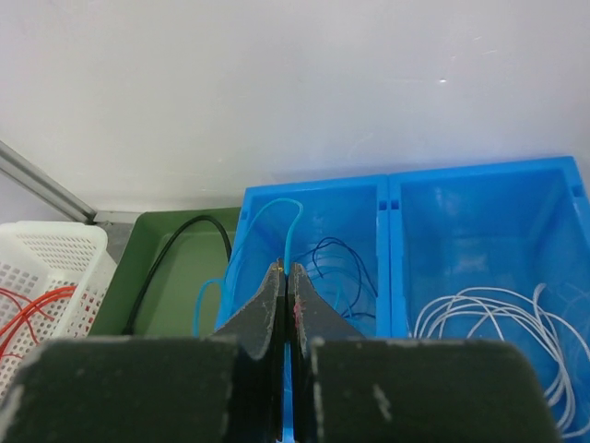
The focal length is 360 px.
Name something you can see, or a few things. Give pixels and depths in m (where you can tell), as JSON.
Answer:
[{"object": "thin light-blue strand", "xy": [289, 233]}, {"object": "blue bin", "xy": [479, 176], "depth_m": 0.322}]

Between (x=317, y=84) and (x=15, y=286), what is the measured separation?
552 mm

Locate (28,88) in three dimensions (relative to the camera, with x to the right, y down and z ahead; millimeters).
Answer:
(-299, -151, 401)

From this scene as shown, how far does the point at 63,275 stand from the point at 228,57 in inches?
18.36

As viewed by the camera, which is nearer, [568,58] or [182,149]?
[568,58]

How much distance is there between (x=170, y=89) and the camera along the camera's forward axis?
1.160 ft

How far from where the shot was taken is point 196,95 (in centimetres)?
35.3

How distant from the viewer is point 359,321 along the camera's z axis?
15.31 inches

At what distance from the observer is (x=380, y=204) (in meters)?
0.336

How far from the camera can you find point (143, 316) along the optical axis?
0.484 m

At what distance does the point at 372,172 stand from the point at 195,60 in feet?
0.676

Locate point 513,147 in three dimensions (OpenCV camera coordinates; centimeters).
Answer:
(19.4, -6.6, 31.4)

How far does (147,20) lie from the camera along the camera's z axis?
0.959 feet

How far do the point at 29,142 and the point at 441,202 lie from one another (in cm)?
54.8

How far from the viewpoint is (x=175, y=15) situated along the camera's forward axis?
0.927ft

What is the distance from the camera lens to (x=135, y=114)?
1.305 ft

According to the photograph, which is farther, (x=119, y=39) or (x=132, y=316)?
(x=132, y=316)

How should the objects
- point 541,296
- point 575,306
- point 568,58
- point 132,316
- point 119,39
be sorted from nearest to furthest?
point 568,58, point 575,306, point 119,39, point 541,296, point 132,316
